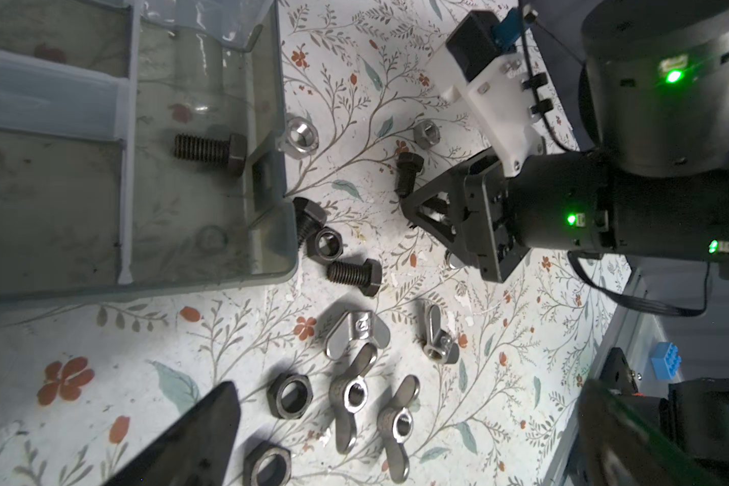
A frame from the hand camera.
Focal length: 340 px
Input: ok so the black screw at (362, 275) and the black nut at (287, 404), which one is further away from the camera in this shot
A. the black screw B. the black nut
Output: A. the black screw
